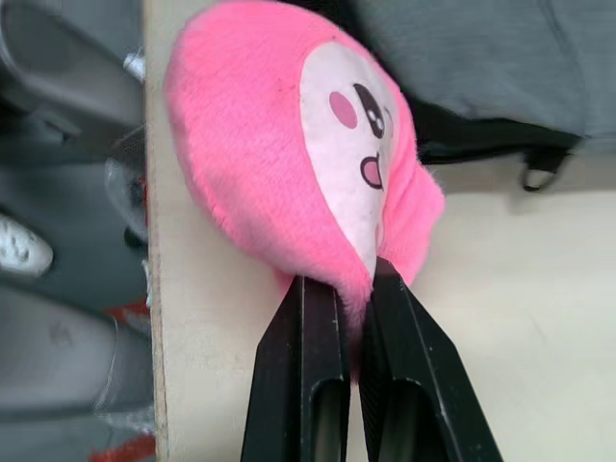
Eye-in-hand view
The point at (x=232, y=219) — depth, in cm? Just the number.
7.9

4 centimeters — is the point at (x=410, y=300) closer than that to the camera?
No.

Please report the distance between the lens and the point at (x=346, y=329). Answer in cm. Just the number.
6.8

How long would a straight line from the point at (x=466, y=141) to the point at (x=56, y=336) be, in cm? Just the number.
31.2

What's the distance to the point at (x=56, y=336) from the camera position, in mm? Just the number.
288

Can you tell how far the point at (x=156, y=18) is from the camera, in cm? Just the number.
16.9

